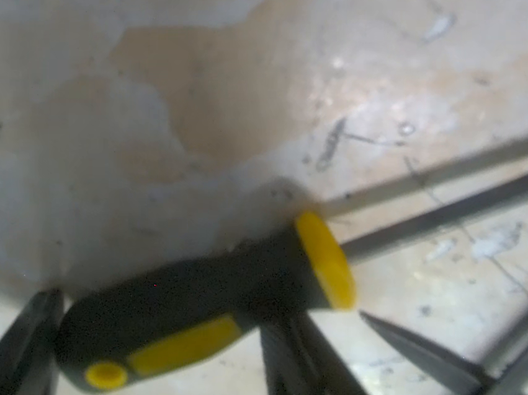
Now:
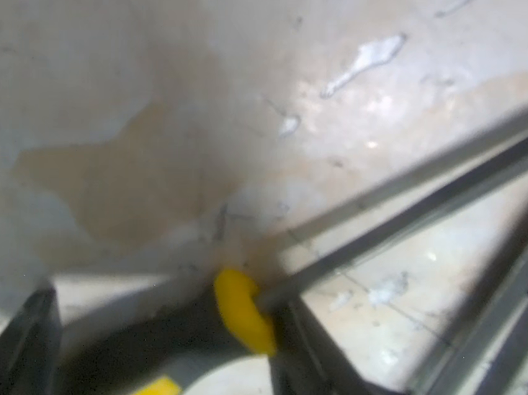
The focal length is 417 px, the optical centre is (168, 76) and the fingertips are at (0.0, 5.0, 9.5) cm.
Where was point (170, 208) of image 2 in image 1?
[280, 119]
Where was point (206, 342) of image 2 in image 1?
[280, 283]
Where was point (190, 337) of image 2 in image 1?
[263, 276]
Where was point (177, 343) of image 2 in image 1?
[246, 282]
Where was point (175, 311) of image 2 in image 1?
[255, 246]
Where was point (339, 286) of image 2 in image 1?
[442, 233]
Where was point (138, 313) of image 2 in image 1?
[215, 243]
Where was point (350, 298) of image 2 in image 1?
[451, 248]
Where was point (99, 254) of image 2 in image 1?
[187, 168]
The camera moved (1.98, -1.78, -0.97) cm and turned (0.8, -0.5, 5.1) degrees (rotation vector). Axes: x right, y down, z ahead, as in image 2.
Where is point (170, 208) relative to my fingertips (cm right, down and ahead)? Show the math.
In image 1: (280, 119)
Lens distortion: small
Corrected for the turn = (280, 119) rotated by (-0.8, 0.5, -5.1) degrees = (288, 115)
Disparity in x = 288 − 170 = 118 px
Pixels from centre = 288 − 168 = 120 px
Depth = (focal length × move right − pixels from centre × move ahead) / disparity = (417 × 1.98 − 120 × (-0.97)) / 118 = (825.66 − (-116.4)) / 118 = 942.06 / 118 = 8.0 cm
Right of the camera = (x − centre x) × depth / focal length = (170 − 168) × 8.0 / 417 = 0.0 cm
Down from the camera = (y − centre y) × depth / focal length = (208 − 76) × 8.0 / 417 = 2.5 cm
From the fingertips = (right, down, depth) − fingertips = (0.0, 2.5, 8.0) − (0.0, 5.0, 9.5) = (0.0, -2.5, -1.5) cm
Between the fingers? no
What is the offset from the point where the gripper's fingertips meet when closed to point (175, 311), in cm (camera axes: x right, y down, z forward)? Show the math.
In image 1: (255, 246)
Lens distortion: small
Corrected for the turn = (255, 246) rotated by (-0.8, 0.5, -5.1) degrees = (274, 245)
Disparity in x = 274 − 175 = 99 px
Pixels from centre = 274 − 168 = 106 px
Depth = (focal length × move right − pixels from centre × move ahead) / disparity = (417 × 1.98 − 106 × (-0.97)) / 99 = (825.66 − (-102.82)) / 99 = 928.48 / 99 = 9.4 cm
Right of the camera ≈ 0.2 cm
Down from the camera ≈ 5.0 cm
From the fingertips = (right, down, depth) − fingertips = (0.2, 5.0, 9.4) − (0.0, 5.0, 9.5) = (0.2, 0.0, -0.1) cm
Between the fingers? yes
